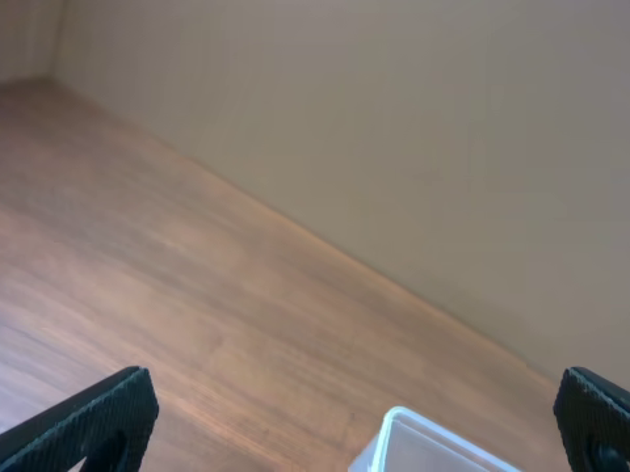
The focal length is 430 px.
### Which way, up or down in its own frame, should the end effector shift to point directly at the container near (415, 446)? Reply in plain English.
In the gripper frame, the vertical direction toward the container near (415, 446) is down.

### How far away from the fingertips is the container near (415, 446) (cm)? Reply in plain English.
Measured from the fingertips, the container near (415, 446) is 33.2 cm away.

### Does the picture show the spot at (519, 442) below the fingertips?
Yes.

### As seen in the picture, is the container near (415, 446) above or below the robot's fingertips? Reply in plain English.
The container near (415, 446) appears below the robot's fingertips in the picture.

